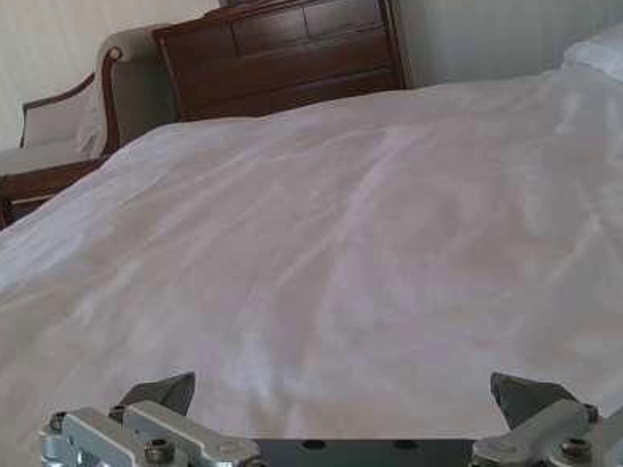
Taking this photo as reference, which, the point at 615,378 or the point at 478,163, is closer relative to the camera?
the point at 615,378

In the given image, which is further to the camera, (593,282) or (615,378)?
(593,282)

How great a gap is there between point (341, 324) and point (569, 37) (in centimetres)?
308.9

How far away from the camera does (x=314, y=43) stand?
292.9 cm

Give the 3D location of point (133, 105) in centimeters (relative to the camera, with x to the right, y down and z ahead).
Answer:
(-89.1, -63.6, 312.8)

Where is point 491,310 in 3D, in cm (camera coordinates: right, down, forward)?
(13.9, 5.9, 48.0)

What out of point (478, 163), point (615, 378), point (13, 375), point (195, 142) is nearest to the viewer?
point (615, 378)

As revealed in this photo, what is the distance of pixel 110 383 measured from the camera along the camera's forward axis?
0.513 meters

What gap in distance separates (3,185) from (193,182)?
1.058m

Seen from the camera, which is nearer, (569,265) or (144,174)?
(569,265)

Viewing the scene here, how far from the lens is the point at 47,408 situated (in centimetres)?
49.9

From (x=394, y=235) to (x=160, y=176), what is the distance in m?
0.574

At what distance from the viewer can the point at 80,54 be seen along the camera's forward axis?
12.109 ft

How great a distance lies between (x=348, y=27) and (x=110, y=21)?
1.510 metres

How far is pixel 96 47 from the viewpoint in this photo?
11.975ft

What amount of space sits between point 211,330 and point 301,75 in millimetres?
2589

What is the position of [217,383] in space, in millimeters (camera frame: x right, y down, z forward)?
(-73, 116, 482)

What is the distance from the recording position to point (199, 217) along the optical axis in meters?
0.848

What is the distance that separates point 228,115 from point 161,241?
2.440 metres

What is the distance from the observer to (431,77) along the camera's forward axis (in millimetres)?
3342

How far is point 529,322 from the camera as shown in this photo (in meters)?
0.455

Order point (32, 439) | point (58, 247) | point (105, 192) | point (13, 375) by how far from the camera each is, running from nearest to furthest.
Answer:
point (32, 439)
point (13, 375)
point (58, 247)
point (105, 192)

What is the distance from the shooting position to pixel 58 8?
3.608 metres
